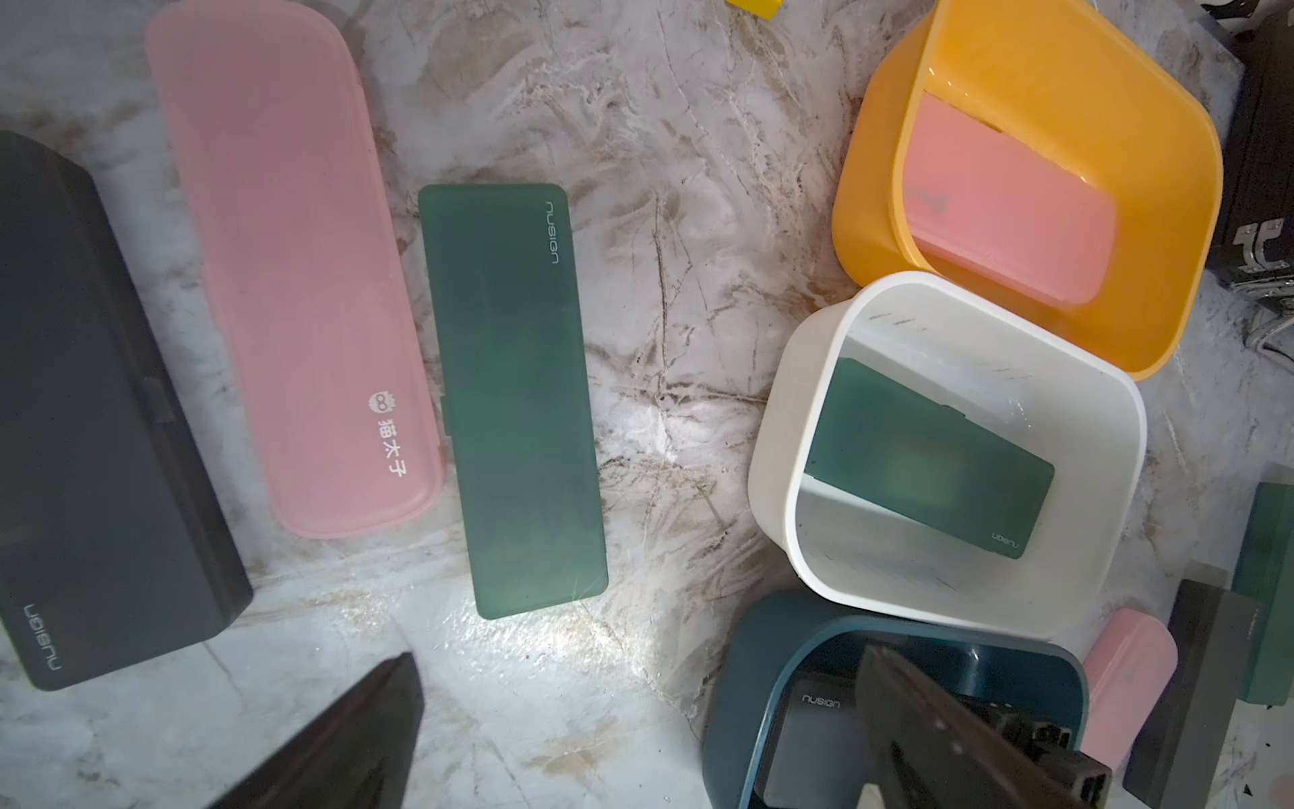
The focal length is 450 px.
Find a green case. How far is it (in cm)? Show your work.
Position in the image: (931, 464)
Opposite edges: (905, 516), (951, 408)
Span in the image = √((951 - 905)² + (516 - 408)²) = 117 px
Real span ≈ 7.2 cm
Distance from the camera = focal length · real span / span in the image = 450 · 7.2 / 117 = 27.7 cm
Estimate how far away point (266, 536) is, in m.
0.219
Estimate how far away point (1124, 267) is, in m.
0.321
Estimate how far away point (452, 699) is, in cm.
25.0
